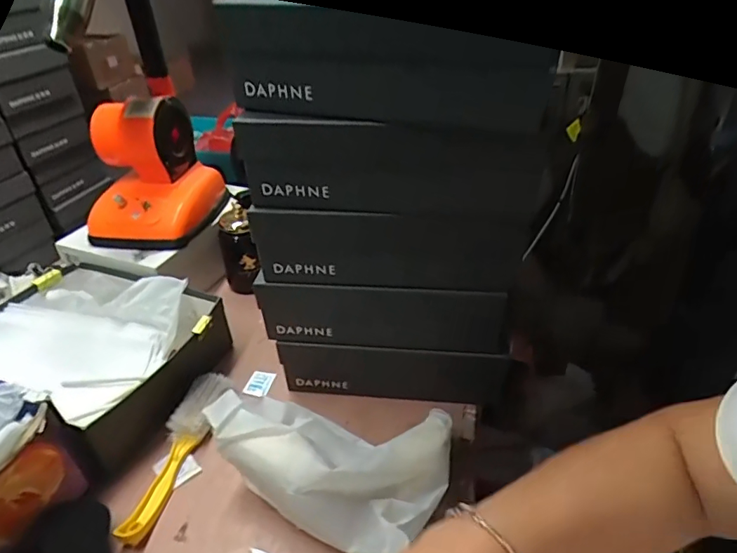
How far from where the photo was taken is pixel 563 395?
39.33 inches

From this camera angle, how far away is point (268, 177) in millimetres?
509

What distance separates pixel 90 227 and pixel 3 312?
177 mm

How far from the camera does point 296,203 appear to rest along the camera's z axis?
1.708ft

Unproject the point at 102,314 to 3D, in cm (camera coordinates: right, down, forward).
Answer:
(-39.5, 5.7, 73.7)

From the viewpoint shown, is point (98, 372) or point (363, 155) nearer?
point (363, 155)

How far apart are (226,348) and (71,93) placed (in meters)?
0.575

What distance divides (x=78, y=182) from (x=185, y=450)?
70.0 cm

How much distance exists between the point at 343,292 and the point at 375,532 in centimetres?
25.7

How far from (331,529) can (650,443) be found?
314 mm

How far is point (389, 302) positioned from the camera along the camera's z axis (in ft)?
1.893

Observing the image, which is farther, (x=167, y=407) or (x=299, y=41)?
(x=167, y=407)

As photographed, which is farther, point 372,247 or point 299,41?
point 372,247

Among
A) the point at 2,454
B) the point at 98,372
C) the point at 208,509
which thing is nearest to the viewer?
the point at 2,454

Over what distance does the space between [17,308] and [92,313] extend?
0.107 m

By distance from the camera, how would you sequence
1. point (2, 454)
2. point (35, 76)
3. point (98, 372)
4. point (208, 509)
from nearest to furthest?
point (2, 454) < point (208, 509) < point (98, 372) < point (35, 76)

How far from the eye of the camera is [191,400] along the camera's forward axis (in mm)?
651

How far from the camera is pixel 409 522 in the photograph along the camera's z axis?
0.503 metres

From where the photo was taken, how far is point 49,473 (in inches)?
20.70

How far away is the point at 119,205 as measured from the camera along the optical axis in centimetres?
79.7

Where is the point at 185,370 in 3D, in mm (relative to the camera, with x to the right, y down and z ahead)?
(-271, 140, 734)

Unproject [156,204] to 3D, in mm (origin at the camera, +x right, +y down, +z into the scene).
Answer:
(-342, -116, 801)

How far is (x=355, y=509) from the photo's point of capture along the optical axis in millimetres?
514
